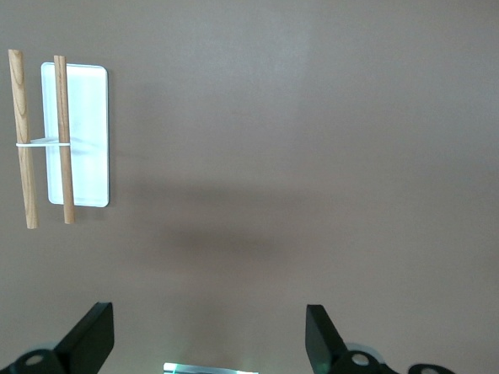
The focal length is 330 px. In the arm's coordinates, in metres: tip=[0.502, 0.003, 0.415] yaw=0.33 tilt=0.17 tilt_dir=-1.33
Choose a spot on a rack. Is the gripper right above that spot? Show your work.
Rack: pixel (65, 141)
Spot straight below the gripper: (229, 162)
Gap right in the image ~ -0.231 m
Gap up in the image ~ 0.053 m
Image right, in the arm's axes = (cos(yaw), sin(yaw)) = (cos(0.33), sin(0.33)) = (0.946, 0.324)
Image up, in the arm's axes = (-sin(yaw), cos(yaw)) = (-0.324, 0.946)
Move = gap right * image right + gap up * image up = -0.231 * (0.946, 0.324) + 0.053 * (-0.324, 0.946) = (-0.236, -0.025) m
Goal = tip + move = (0.502, 0.003) + (-0.236, -0.025) = (0.266, -0.022) m
Length of the move = sqrt((-0.236)**2 + (-0.025)**2) = 0.237 m
Lined up (within 0.02 m)? 0.237 >= 0.02, so no
